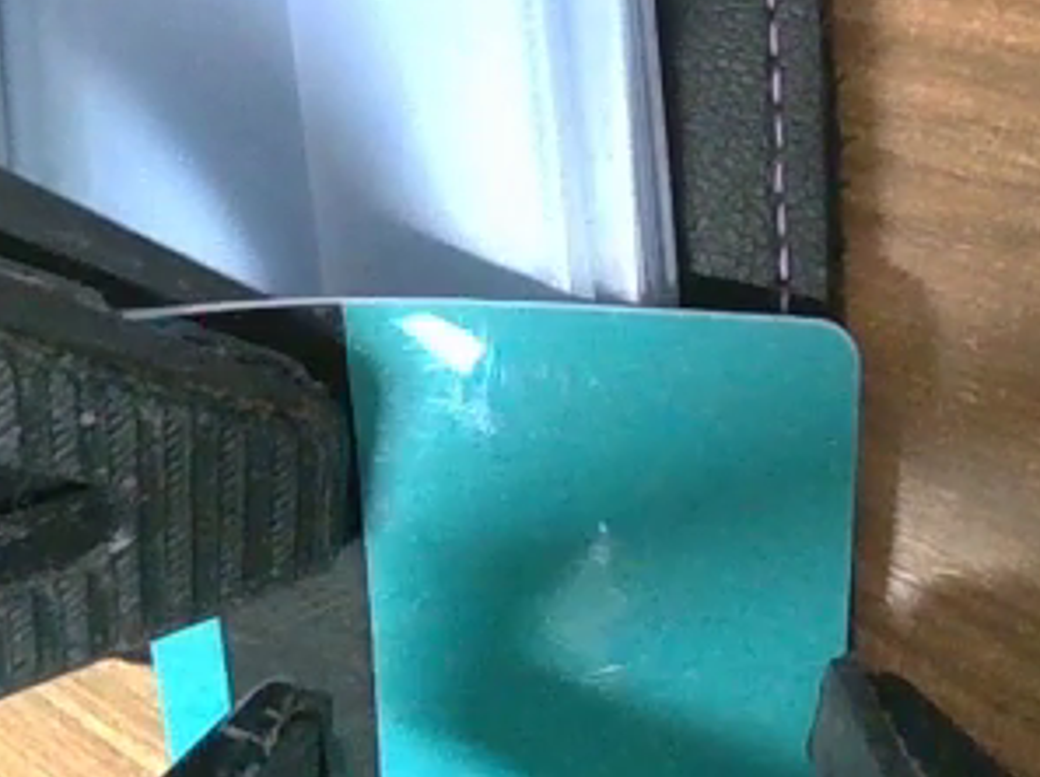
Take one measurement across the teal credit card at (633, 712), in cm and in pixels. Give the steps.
True span ≈ 3.3 cm
Opposite edges: (376, 712), (810, 712)
Span in pixels = 810 − 376 = 434 px
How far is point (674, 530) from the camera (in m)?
0.093
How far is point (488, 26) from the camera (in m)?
0.094
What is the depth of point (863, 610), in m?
0.096
